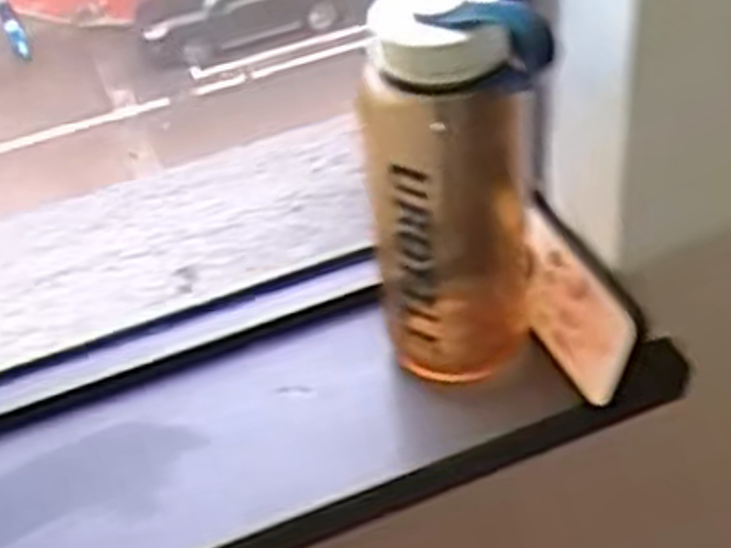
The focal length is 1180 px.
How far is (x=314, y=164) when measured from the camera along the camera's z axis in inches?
38.29

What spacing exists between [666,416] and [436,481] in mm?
516

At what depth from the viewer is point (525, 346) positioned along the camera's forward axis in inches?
29.83

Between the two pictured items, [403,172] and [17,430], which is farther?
[17,430]

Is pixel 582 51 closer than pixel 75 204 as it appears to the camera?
Yes

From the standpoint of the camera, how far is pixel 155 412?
757 millimetres

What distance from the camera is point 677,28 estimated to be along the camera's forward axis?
0.783 metres

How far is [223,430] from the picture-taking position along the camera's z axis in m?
0.744

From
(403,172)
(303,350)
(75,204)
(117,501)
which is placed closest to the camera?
(403,172)

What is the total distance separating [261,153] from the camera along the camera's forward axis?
100.6 centimetres

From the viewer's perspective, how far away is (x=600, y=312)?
0.711 m

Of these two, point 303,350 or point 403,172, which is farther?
point 303,350

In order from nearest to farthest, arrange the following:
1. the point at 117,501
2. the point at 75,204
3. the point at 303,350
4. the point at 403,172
the point at 403,172 → the point at 117,501 → the point at 303,350 → the point at 75,204

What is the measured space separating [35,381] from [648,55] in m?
0.462

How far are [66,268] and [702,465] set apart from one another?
67.6 cm

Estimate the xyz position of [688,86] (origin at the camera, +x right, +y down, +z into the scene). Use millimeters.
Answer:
(229, -133, 832)

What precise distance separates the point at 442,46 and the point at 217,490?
296 mm

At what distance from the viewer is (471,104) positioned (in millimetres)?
609

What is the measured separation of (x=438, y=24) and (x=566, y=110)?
202mm

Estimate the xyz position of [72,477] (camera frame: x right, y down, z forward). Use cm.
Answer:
(-17.9, 12.4, 72.3)

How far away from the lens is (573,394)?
2.438 ft

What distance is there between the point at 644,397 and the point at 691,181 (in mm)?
230

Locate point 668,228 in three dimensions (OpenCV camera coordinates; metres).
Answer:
(0.243, -0.037, 0.947)
